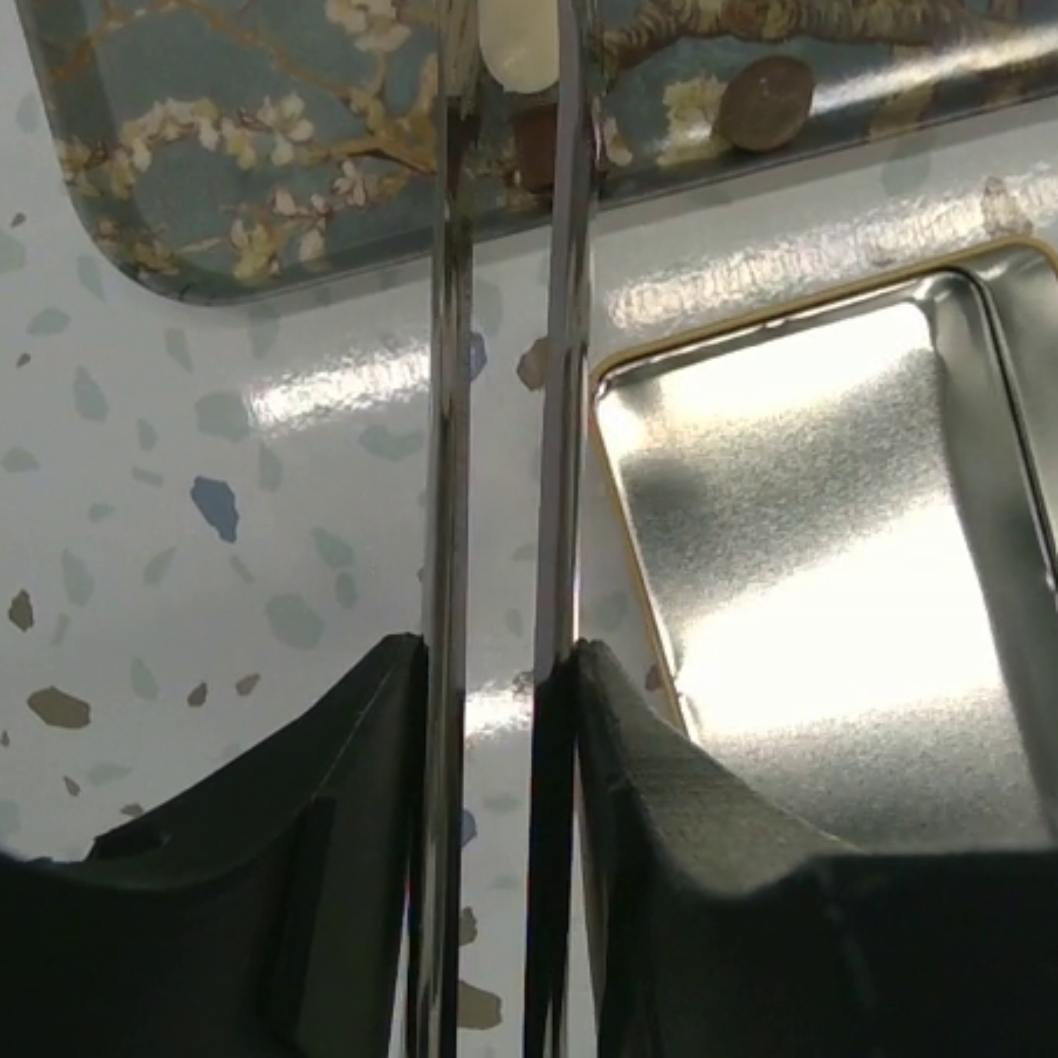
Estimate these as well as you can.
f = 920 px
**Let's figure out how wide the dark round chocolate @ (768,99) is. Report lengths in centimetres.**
Roughly 2.3cm.

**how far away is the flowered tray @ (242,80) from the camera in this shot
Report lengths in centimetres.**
Roughly 26.1cm.

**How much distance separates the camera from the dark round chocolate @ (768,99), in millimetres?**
Roughly 235mm.

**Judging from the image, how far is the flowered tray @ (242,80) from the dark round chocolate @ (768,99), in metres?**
Roughly 0.149m.

